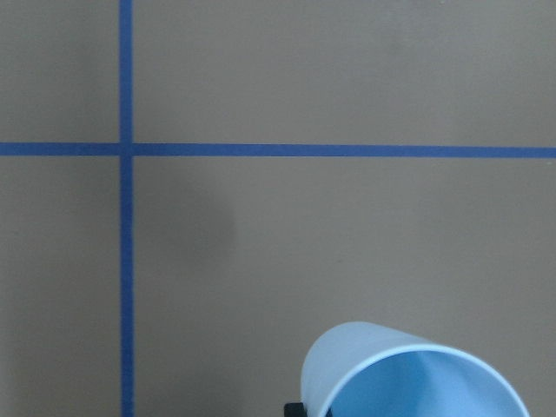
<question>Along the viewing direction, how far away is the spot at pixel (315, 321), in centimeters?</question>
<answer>33.4 cm</answer>
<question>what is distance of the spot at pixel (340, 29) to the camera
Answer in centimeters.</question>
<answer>31.8 cm</answer>
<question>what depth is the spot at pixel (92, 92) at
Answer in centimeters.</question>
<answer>29.5 cm</answer>
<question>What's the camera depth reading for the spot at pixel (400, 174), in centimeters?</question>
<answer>33.5 cm</answer>
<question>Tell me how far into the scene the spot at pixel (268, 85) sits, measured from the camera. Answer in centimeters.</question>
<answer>31.3 cm</answer>
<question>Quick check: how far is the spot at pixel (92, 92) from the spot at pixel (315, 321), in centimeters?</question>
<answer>24.7 cm</answer>
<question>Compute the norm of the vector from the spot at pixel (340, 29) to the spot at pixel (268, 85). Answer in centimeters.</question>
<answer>7.3 cm</answer>
